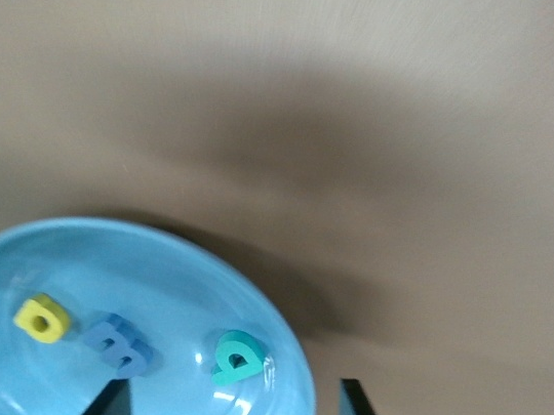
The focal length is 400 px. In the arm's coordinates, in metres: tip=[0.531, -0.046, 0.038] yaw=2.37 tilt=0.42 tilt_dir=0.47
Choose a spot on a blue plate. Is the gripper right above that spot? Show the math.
Blue plate: pixel (33, 267)
Spot straight below the gripper: (251, 327)
Offset right in the picture ≈ -0.112 m
Offset up in the picture ≈ 0.028 m
Picture right, in the arm's axes = (cos(yaw), sin(yaw)) = (cos(2.37), sin(2.37)) = (-0.717, 0.697)
Picture up, in the arm's axes = (-sin(yaw), cos(yaw)) = (-0.697, -0.717)
Move = offset right * picture right + offset up * picture up = -0.112 * (-0.717, 0.697) + 0.028 * (-0.697, -0.717) = (0.061, -0.098) m
New position = tip + move = (0.531, -0.046) + (0.061, -0.098) = (0.592, -0.144) m
Distance to move = sqrt(0.061^2 + (-0.098)^2) = 0.115 m
Lined up (within 0.02 m)? 0.115 >= 0.02, so no
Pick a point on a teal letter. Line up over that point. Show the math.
Teal letter: pixel (236, 358)
Spot straight below the gripper: (251, 327)
Offset right in the picture ≈ -0.010 m
Offset up in the picture ≈ -0.023 m
Picture right, in the arm's axes = (cos(yaw), sin(yaw)) = (cos(2.37), sin(2.37)) = (-0.717, 0.697)
Picture up, in the arm's axes = (-sin(yaw), cos(yaw)) = (-0.697, -0.717)
Move = offset right * picture right + offset up * picture up = -0.010 * (-0.717, 0.697) + (-0.023) * (-0.697, -0.717) = (0.023, 0.010) m
New position = tip + move = (0.531, -0.046) + (0.023, 0.010) = (0.554, -0.036) m
Distance to move = sqrt(0.023^2 + 0.010^2) = 0.025 m
Lined up before the move (within 0.02 m)? 0.025 >= 0.02, so no
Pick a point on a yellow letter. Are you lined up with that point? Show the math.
Yellow letter: pixel (41, 319)
Spot straight below the gripper: (251, 327)
Offset right in the picture ≈ -0.119 m
Offset up in the picture ≈ -0.007 m (as if seen from straight overhead; perspective puts the point's pixel above the landing spot)
Picture right, in the arm's axes = (cos(yaw), sin(yaw)) = (cos(2.37), sin(2.37)) = (-0.717, 0.697)
Picture up, in the arm's axes = (-sin(yaw), cos(yaw)) = (-0.697, -0.717)
Move = offset right * picture right + offset up * picture up = -0.119 * (-0.717, 0.697) + (-0.007) * (-0.697, -0.717) = (0.090, -0.078) m
New position = tip + move = (0.531, -0.046) + (0.090, -0.078) = (0.621, -0.124) m
Distance to move = sqrt(0.090^2 + (-0.078)^2) = 0.119 m
Lined up (within 0.02 m)? 0.119 >= 0.02, so no
